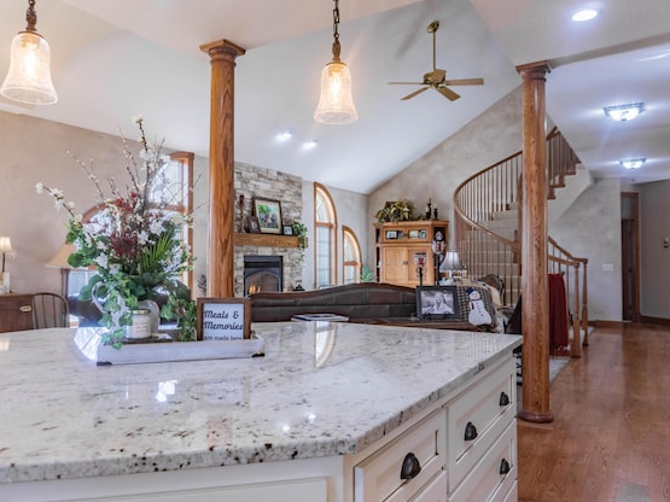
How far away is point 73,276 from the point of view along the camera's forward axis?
5571 millimetres

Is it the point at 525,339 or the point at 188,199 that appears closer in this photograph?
the point at 525,339

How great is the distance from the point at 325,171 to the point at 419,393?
27.2 ft

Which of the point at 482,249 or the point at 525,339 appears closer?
the point at 525,339

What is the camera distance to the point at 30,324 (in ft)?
16.2

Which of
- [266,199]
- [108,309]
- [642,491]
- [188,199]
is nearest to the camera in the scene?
[108,309]

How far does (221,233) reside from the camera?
3404 mm

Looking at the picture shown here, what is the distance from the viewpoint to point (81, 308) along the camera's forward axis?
15.7ft

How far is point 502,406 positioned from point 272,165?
274 inches

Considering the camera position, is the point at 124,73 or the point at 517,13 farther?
the point at 124,73

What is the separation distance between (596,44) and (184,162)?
531 centimetres

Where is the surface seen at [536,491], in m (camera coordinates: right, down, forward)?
(1.08, 1.29, 2.62)

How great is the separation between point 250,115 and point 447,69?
328 centimetres

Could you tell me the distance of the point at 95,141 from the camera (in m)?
5.85

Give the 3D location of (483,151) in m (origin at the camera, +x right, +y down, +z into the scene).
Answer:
(3.07, -2.06, 10.16)

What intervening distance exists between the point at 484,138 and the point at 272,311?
809cm

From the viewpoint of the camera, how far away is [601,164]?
7.85m

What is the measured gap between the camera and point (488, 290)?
4014 millimetres

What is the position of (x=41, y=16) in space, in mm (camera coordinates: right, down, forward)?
(-2519, -2015, 4186)

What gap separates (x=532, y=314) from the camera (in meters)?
3.69

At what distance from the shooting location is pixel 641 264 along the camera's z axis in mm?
9419

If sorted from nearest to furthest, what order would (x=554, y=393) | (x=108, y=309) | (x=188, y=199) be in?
(x=108, y=309) < (x=554, y=393) < (x=188, y=199)

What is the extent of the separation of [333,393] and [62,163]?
553 centimetres
